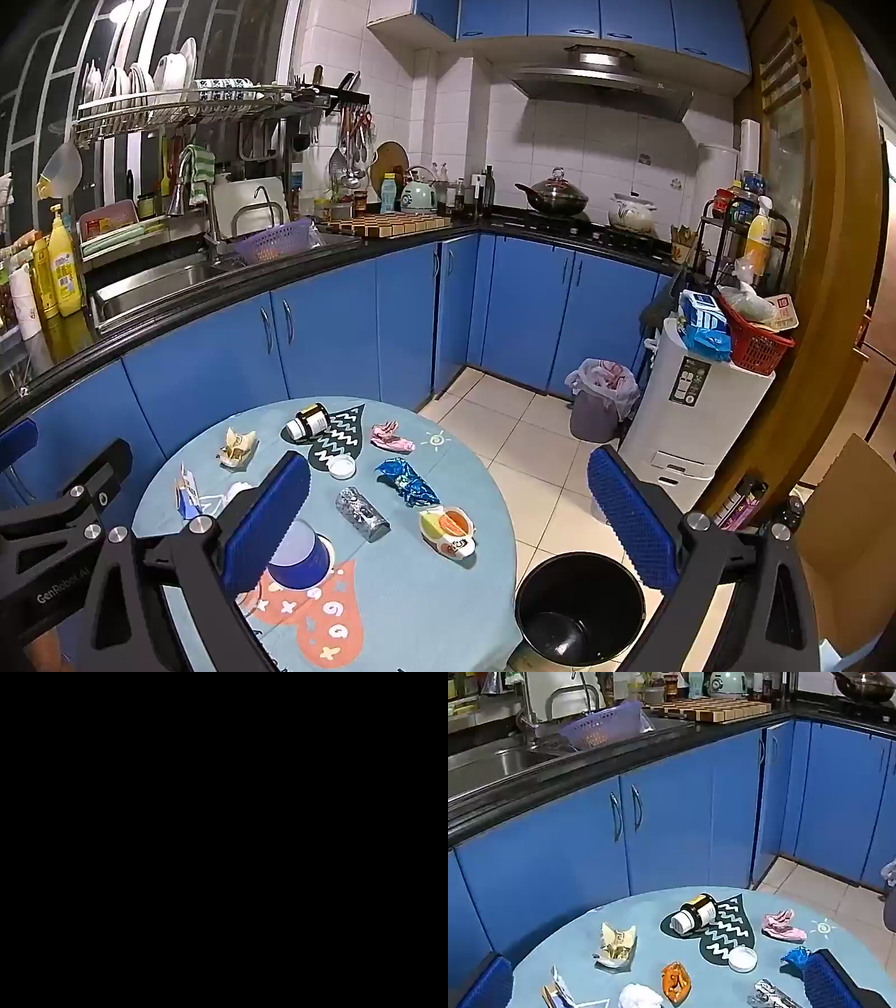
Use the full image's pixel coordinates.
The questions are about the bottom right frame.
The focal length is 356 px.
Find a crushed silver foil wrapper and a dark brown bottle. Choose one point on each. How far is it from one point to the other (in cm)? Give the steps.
Crushed silver foil wrapper: pixel (777, 1006), depth ≈ 38.4 cm
Dark brown bottle: pixel (696, 913), depth ≈ 52.3 cm
Gap across the image ≈ 12.9 cm
Depth gap = 52.3 − 38.4 = 13.9 cm
Straight-line distance = √(gap across the image² + depth gap²) = √(12.9² + 13.9²) = 19.0 cm
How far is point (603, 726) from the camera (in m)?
0.925
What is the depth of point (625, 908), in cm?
60.2
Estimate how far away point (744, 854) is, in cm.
142.7
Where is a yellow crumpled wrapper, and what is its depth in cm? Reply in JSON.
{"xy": [616, 944], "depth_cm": 48.3}
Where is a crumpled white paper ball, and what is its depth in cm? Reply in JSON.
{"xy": [640, 1006], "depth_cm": 39.4}
